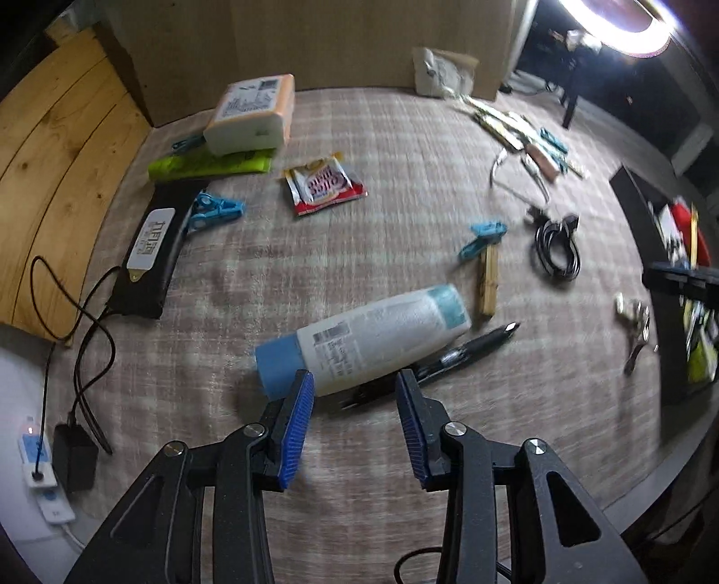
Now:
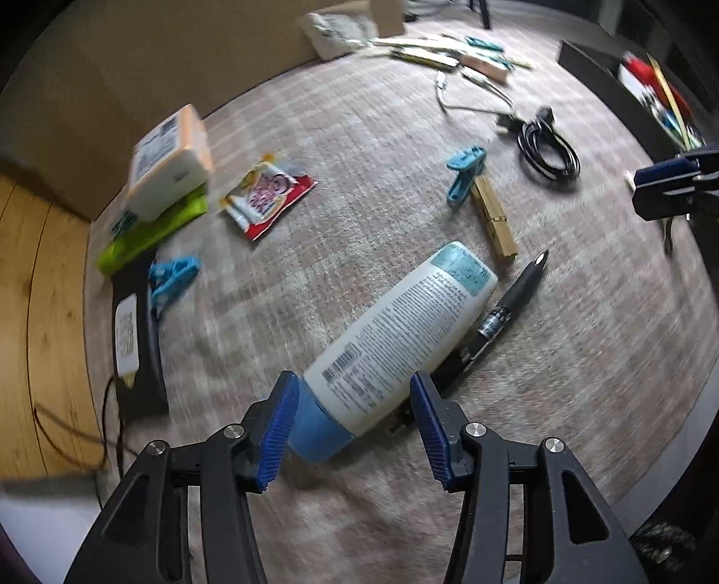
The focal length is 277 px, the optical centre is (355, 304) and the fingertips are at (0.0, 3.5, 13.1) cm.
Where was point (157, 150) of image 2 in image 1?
[252, 101]
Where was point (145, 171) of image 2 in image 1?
[233, 113]
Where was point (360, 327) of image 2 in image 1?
[355, 314]
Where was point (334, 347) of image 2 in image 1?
[327, 321]
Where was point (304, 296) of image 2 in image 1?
[319, 275]
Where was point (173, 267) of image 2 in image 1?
[220, 203]
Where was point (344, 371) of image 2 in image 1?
[331, 340]
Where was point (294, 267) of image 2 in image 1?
[321, 250]
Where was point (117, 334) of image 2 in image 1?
[142, 234]
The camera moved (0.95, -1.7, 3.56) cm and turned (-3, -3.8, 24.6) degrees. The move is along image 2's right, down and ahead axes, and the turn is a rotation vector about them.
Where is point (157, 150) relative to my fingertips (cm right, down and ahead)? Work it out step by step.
Same point in image 1: (252, 101)
Lens distortion: too large to triangulate
Depth by eye ≈ 17.7 cm
Right of the camera ≈ -18.3 cm
Down from the camera ≈ -14.3 cm
Offset = (right, down, depth) − fingertips = (-18.3, -14.3, 17.7) − (0.0, 3.5, 13.1) = (-18.3, -17.8, 4.6) cm
Between the fingers? no
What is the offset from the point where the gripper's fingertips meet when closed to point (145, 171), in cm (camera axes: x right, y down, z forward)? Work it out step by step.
Same point in image 1: (233, 113)
Lens distortion: too large to triangulate
Depth by eye ≈ 17.2 cm
Right of the camera ≈ -18.8 cm
Down from the camera ≈ -11.9 cm
Offset = (right, down, depth) − fingertips = (-18.8, -11.9, 17.2) − (0.0, 3.5, 13.1) = (-18.8, -15.4, 4.1) cm
Between the fingers? no
